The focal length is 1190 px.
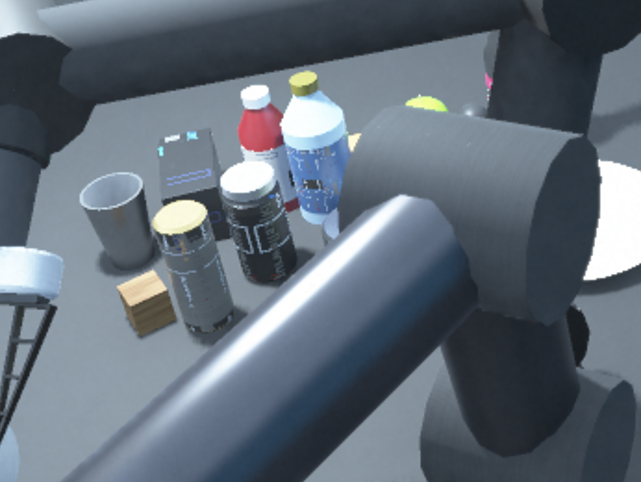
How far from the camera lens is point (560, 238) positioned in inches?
25.78

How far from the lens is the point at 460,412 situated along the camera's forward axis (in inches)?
32.05

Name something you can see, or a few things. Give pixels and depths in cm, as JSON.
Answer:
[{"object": "cup", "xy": [121, 221], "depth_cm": 130.7}, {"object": "box", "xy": [193, 177], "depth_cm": 134.7}, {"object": "can", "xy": [193, 266], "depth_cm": 118.9}, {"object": "jar", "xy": [258, 221], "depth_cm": 123.6}]

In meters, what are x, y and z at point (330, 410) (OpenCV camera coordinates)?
(0.006, 0.084, 0.605)

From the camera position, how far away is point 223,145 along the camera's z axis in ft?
5.026

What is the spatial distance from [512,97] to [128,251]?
0.596 m

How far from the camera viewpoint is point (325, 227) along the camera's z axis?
1291 mm

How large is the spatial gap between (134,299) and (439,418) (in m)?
0.504

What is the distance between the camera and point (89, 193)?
133.8cm

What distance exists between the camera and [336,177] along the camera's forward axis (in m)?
1.319

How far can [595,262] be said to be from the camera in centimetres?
120.3

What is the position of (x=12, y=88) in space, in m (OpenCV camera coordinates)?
(-0.220, -0.111, 0.876)

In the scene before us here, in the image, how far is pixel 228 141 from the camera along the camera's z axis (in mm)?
1537
